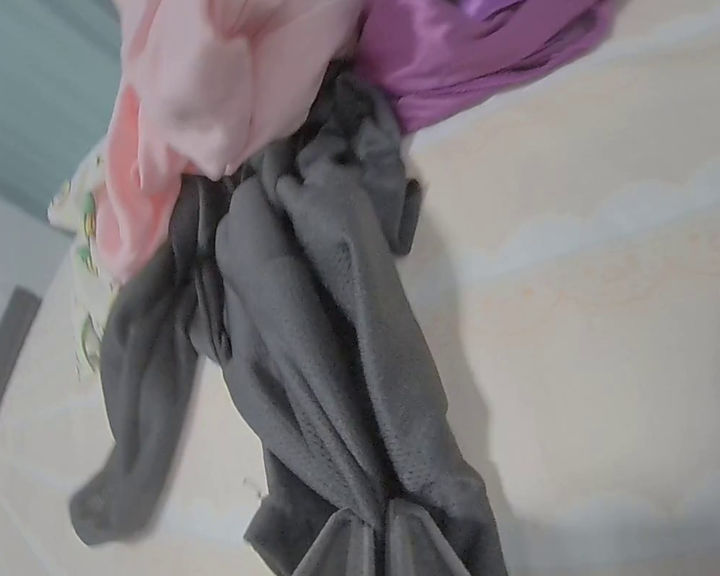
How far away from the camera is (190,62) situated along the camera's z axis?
116 millimetres

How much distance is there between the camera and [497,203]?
11.5cm

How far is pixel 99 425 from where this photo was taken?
0.242 meters

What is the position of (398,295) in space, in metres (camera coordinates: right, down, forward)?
(0.010, 0.002, 0.102)

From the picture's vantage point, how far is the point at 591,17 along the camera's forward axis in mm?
118

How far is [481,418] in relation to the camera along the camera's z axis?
0.283 feet

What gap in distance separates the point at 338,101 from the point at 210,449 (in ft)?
0.551

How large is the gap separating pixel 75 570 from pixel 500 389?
0.995 ft

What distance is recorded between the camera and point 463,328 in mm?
102

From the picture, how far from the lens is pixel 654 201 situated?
0.083m

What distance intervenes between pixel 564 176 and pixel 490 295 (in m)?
0.045

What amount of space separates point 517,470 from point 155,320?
6.94 inches

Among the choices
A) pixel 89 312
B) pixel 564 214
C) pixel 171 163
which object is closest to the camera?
pixel 564 214

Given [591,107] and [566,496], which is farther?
[591,107]

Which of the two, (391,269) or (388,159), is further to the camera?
(388,159)

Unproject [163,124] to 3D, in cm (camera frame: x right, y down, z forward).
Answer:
(-8.7, -7.3, 15.0)

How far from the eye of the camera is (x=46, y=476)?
0.958 ft

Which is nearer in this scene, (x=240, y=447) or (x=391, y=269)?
(x=391, y=269)

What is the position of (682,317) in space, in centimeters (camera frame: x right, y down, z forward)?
(7.2, 0.6, 6.7)

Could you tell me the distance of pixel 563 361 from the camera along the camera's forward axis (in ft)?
0.264

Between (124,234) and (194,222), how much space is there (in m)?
0.039

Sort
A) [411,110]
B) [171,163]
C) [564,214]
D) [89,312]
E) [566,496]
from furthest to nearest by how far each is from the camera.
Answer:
[89,312], [171,163], [411,110], [564,214], [566,496]
